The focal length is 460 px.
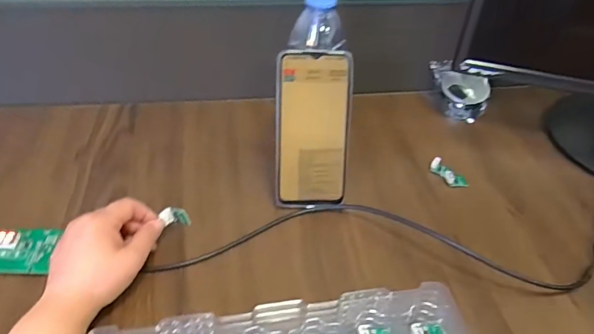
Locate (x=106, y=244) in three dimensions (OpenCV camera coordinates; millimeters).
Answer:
(-156, 63, 374)

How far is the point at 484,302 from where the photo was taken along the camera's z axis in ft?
1.40

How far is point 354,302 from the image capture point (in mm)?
362

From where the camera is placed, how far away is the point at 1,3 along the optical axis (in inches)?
22.86

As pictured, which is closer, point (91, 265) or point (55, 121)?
point (91, 265)

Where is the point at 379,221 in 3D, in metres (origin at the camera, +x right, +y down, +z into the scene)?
(0.088, 0.059, 0.487)

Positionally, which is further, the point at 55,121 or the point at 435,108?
the point at 435,108

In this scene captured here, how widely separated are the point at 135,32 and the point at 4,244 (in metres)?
0.37

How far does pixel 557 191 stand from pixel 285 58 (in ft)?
1.17

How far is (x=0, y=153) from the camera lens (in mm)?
512

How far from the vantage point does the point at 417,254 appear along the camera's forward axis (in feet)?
1.52

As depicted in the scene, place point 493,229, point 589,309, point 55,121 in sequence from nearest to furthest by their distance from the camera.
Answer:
1. point 589,309
2. point 493,229
3. point 55,121

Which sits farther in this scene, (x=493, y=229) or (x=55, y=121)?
(x=55, y=121)

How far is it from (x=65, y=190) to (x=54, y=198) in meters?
0.01

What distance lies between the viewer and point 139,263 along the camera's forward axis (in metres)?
0.39

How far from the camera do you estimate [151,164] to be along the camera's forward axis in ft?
1.73

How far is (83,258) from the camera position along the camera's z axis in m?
0.36

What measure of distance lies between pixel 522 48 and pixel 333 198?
0.78 meters

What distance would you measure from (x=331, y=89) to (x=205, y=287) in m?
0.23

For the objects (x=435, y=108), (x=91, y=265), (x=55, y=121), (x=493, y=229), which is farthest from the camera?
(x=435, y=108)

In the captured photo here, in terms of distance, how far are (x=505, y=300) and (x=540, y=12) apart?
792 mm

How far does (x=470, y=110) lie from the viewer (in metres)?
0.63

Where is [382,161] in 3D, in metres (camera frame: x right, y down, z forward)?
(0.102, -0.007, 0.543)
